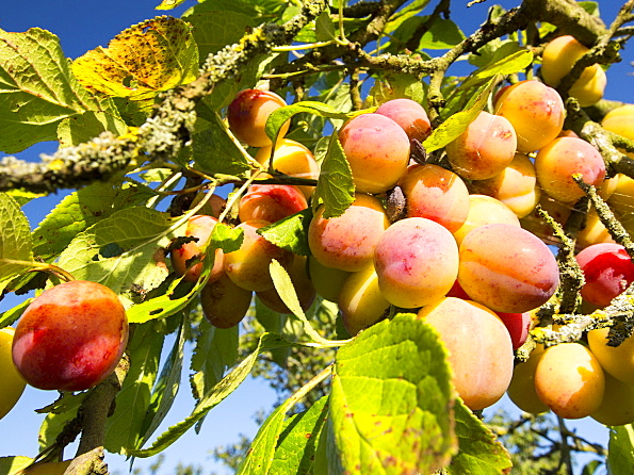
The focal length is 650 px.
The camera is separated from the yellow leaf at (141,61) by 236 mm.
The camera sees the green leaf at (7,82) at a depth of 260 mm.
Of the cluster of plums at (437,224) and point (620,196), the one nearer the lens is the cluster of plums at (437,224).
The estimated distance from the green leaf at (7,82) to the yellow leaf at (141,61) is 65 mm.
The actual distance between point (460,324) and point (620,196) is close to 145 mm.
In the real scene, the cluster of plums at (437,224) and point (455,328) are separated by 43 mm, point to point.
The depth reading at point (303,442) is 247 mm.
